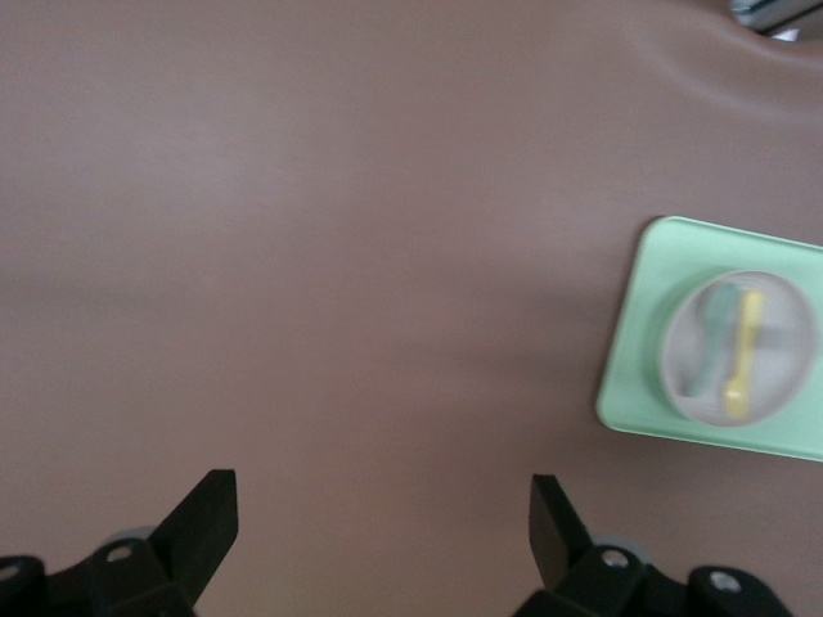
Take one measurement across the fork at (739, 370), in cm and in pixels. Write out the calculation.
Real size: about 15.9 cm
Endpoints: (733, 418), (750, 290)
Size in pixels = sqrt((750 - 733)^2 + (418 - 290)^2) = 129 px
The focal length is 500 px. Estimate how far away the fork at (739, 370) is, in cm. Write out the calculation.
Depth = focal length * real size / size in pixels = 500 * 15.9 / 129 = 61.6 cm
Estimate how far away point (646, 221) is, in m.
0.579
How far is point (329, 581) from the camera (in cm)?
62.8
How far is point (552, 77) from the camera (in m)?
0.539
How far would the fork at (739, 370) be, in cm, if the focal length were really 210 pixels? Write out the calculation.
Depth = focal length * real size / size in pixels = 210 * 15.9 / 129 = 25.9 cm
